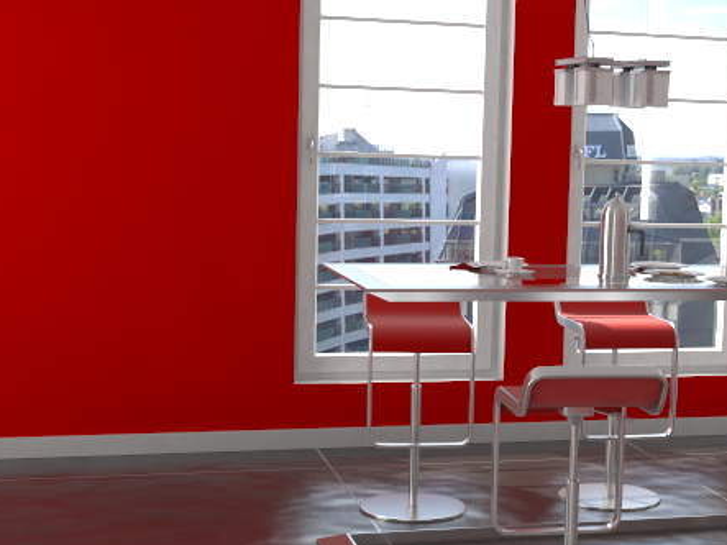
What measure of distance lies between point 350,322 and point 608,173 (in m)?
1.46

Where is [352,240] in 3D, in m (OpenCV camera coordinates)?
(-0.05, -0.15, 6.84)

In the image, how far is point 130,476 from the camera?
6.19 metres

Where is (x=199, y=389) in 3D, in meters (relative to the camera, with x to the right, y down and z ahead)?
(-0.73, 0.53, 6.64)

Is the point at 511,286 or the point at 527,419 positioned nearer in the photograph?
the point at 511,286

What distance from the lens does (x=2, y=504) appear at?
5.72 m

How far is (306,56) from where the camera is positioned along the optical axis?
6.69 meters

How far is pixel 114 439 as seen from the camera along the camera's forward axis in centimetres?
657

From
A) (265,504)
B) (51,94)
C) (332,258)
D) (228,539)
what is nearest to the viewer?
(228,539)

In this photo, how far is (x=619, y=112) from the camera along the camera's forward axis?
7031 mm

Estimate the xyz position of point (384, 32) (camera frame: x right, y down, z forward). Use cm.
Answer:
(10, -111, 677)

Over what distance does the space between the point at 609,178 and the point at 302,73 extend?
158cm

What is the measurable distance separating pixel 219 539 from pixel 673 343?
1.90m

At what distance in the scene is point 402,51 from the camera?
6.80m

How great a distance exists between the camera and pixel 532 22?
22.2 ft

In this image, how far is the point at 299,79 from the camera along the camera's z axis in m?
6.72

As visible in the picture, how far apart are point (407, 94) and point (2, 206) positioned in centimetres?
187

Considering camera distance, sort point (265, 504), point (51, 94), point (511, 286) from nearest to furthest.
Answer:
point (511, 286) < point (265, 504) < point (51, 94)

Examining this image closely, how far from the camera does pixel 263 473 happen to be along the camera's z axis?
247 inches

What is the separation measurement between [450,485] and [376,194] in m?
1.49

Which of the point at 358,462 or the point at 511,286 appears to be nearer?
the point at 511,286

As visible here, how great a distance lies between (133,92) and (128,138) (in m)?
0.20

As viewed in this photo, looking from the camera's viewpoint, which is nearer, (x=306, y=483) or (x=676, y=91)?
(x=306, y=483)
